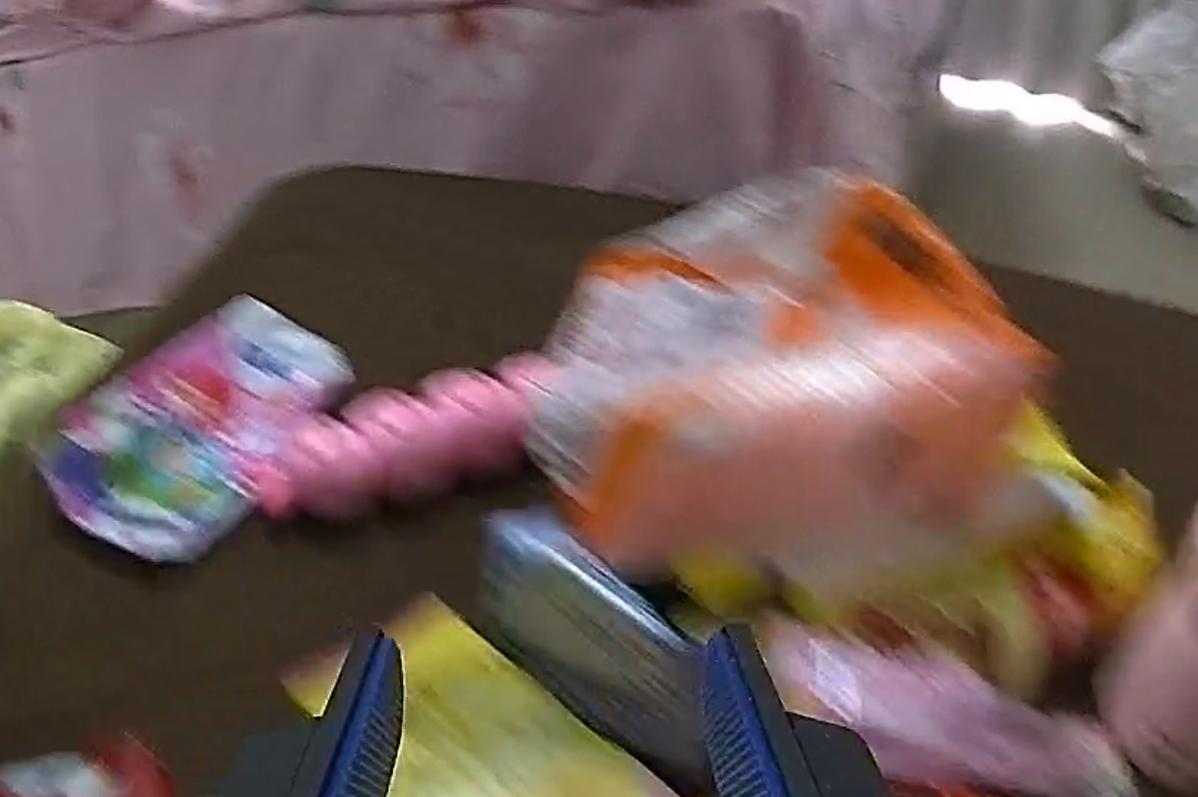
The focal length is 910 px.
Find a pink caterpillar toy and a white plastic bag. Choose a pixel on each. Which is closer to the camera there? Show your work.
Pink caterpillar toy: at (398, 443), depth ≈ 27.2 cm
White plastic bag: at (1191, 86), depth ≈ 127.7 cm
Compare the depths: 27.2 < 127.7
Closer to the camera: pink caterpillar toy
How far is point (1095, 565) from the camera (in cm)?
21.2
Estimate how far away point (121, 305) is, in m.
0.863
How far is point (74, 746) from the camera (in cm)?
20.7
